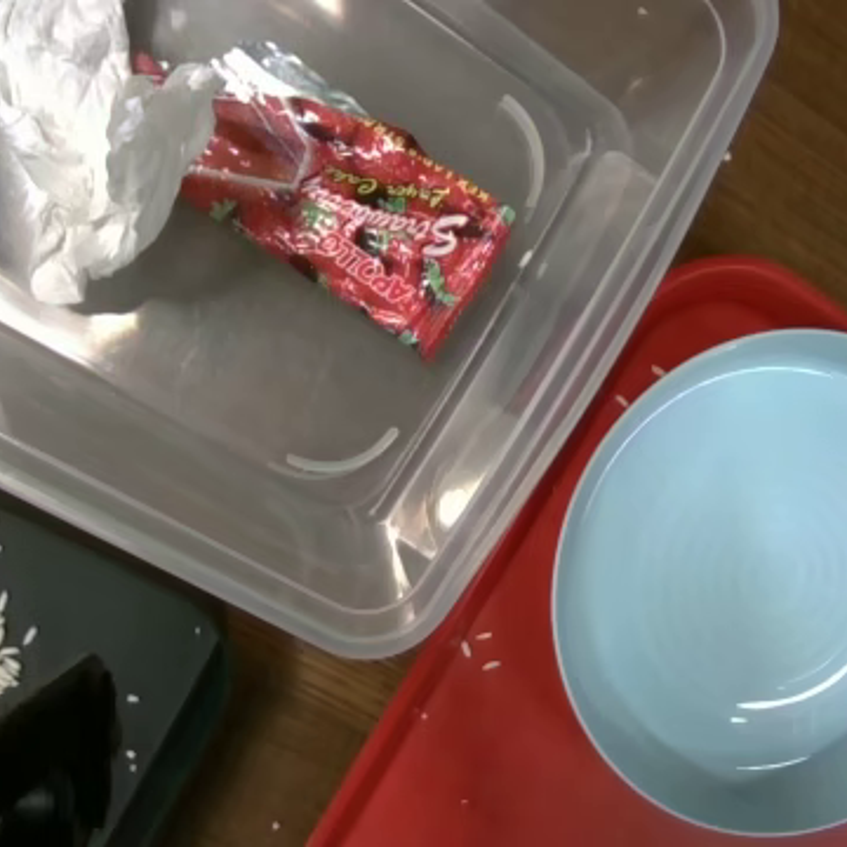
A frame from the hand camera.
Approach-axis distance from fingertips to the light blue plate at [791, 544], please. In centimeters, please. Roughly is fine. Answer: 17 cm or so.
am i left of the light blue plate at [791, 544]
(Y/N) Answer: Y
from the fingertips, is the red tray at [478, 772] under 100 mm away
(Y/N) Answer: N
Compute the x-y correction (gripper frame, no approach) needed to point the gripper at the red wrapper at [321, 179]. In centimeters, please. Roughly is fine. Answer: The gripper should go 5 cm left and 4 cm up.
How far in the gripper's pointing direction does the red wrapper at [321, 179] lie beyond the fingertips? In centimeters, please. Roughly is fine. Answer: About 17 cm along the axis.
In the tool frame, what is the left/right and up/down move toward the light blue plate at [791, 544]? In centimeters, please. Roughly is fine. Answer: Shift 12 cm right and 10 cm down.
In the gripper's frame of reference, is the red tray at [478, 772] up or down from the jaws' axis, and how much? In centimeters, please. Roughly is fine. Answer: For the arm to point straight at the red tray at [478, 772], its up/down shift in the gripper's own frame is 16 cm down.
